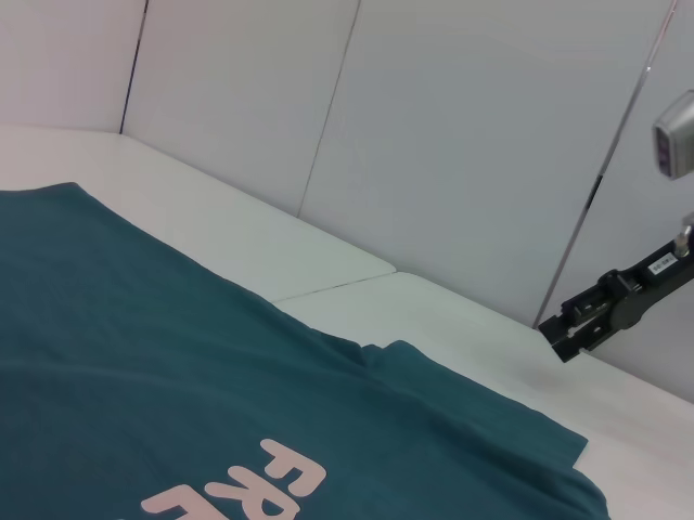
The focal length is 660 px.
Input: Would you say the spot at (529,177) lies more than 47 in from where the camera is? Return JSON.
Output: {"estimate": false}
Input: Estimate the distance that separates the spot at (692,86) and the spot at (309,400). (in inches) Return JSON.
Output: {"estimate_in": 21.9}
Input: Quick one: depth of the spot at (560,451)? (in inches) Return JSON.
Output: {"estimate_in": 21.1}
Input: Distance of the spot at (329,55) from the lens? (in inches) Return JSON.
Output: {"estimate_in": 37.5}
Input: I'm wondering how far the spot at (20,381) is from the spot at (529,177). (in inches) Return JSON.
Output: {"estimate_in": 24.7}
Input: Estimate the distance from the camera to the spot at (501,460). (in inches) Return JSON.
Output: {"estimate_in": 18.8}
Input: I want to know how far the spot at (20,381) is from the camera. (in inches) Return JSON.
Output: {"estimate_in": 16.2}
Input: Can you see whether the spot at (309,400) or the spot at (692,86) is farther from the camera? Return JSON.
Output: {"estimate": "spot at (692,86)"}
